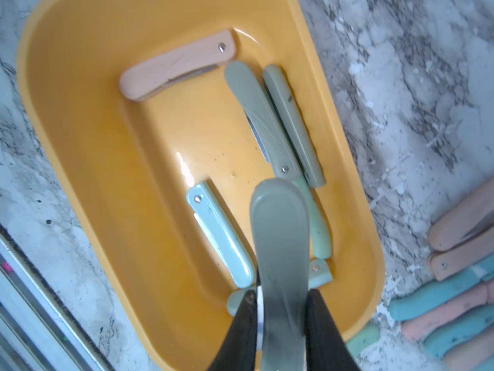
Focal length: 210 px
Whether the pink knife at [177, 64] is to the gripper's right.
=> No
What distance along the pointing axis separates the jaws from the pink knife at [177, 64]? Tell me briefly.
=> Approx. 128 mm.
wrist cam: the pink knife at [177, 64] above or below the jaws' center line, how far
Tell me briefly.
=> A correction of 94 mm up.
